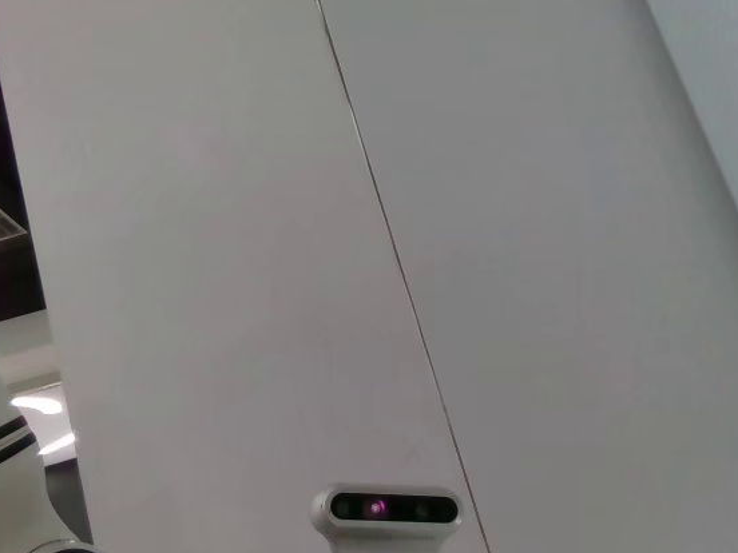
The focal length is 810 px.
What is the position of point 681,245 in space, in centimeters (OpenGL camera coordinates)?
(32.5, 3.3, -85.5)

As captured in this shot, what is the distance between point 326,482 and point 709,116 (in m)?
0.55

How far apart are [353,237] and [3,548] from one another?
47.6 centimetres

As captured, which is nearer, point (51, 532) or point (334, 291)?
point (51, 532)

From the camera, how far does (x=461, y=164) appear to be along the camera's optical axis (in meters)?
0.88

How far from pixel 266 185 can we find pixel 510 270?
281 millimetres

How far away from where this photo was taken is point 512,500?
82.6 centimetres

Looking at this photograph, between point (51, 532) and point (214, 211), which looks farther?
point (214, 211)

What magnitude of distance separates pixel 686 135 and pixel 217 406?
1.885ft

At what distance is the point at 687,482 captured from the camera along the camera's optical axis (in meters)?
0.82

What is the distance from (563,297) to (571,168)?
13.8 centimetres

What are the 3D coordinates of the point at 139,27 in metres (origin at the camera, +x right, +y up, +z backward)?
(-0.264, 0.287, -0.936)

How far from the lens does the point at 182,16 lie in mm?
931

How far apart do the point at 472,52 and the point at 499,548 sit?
52.5cm

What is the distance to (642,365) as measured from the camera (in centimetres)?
84.1

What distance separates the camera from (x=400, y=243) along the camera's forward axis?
34.35 inches

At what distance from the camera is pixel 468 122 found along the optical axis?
34.81 inches

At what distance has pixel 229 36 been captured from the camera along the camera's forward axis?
3.019 feet

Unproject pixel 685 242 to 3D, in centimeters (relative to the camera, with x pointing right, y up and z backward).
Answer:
(33.0, 3.6, -85.5)

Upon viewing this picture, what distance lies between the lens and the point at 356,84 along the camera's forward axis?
898 millimetres
